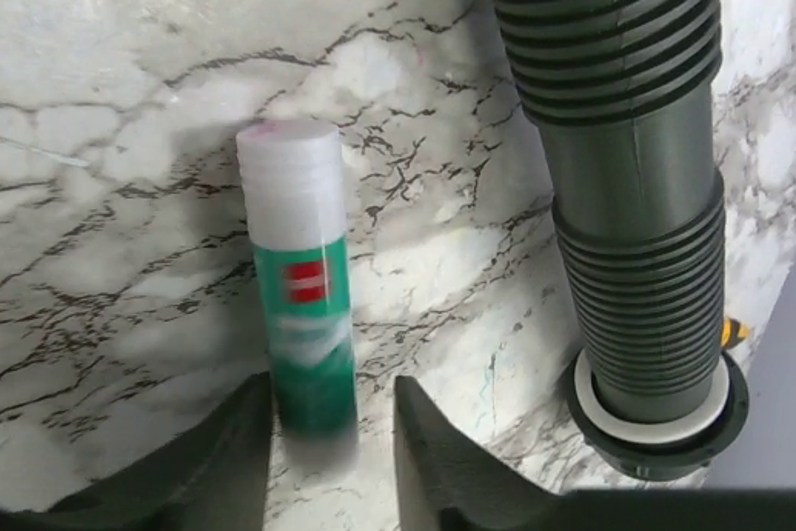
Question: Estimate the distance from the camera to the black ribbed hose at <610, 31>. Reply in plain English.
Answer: The depth is 123 millimeters.

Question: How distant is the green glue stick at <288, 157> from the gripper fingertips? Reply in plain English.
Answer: Close to 62 millimeters.

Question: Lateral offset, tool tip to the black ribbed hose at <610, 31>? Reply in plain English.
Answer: Roughly 58 millimeters to the right.

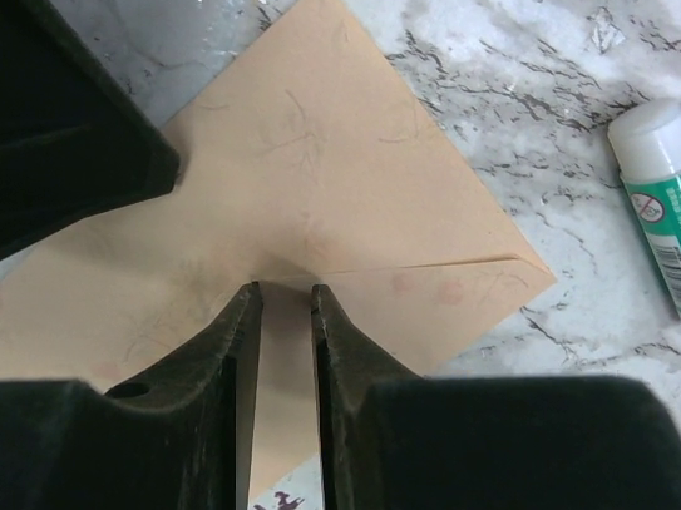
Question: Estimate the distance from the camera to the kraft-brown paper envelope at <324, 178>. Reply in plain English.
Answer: The depth is 143 millimeters.

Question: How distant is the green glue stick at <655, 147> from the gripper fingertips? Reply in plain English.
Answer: Close to 106 millimeters.

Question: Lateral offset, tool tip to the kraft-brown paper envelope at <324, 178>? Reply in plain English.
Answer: Roughly 10 millimeters to the right.

